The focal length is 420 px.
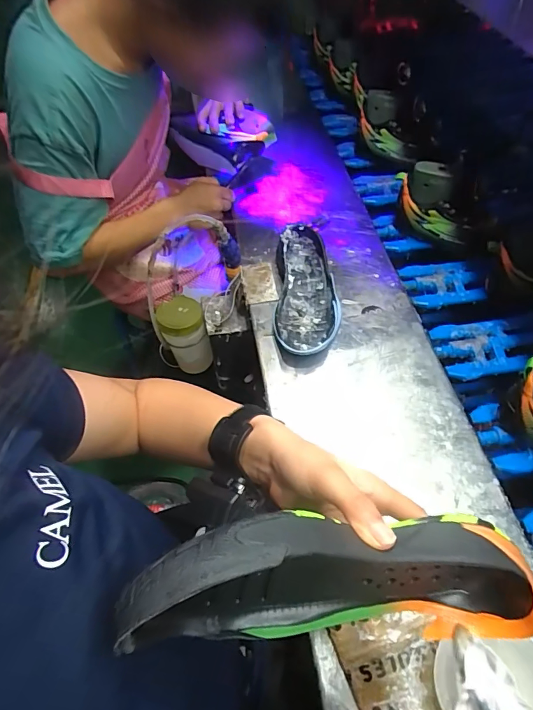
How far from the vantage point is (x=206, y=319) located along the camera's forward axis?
698 mm

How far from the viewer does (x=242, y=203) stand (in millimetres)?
816

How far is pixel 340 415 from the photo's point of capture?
0.535 m

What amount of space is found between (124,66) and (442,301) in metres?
0.615

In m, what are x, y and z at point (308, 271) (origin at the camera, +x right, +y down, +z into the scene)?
(0.066, -0.129, 0.661)

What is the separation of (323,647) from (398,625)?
7.3 cm

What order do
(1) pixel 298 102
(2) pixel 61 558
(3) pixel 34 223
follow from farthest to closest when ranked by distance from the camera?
(1) pixel 298 102
(3) pixel 34 223
(2) pixel 61 558

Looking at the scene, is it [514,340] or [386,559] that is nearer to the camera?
[386,559]

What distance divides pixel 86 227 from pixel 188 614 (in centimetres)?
63.3

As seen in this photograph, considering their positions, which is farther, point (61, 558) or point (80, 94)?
point (80, 94)

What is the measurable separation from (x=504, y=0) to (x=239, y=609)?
64.7 centimetres

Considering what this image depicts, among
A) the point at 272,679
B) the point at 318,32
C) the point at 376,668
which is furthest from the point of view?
the point at 318,32

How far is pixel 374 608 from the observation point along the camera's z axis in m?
0.267

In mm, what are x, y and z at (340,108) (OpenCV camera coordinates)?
(192, -638, 1112)

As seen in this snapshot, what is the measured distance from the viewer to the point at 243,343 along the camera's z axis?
2.346ft

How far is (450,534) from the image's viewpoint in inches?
9.31

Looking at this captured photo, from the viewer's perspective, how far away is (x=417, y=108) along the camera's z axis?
87.6 cm

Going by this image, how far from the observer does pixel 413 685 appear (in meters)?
0.352

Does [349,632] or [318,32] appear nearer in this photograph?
[349,632]

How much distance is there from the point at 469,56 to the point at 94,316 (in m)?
1.364

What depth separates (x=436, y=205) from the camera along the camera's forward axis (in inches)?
28.68

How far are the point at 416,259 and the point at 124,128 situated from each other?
539 millimetres

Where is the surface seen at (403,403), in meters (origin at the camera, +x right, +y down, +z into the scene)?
(0.176, 0.062, 0.535)
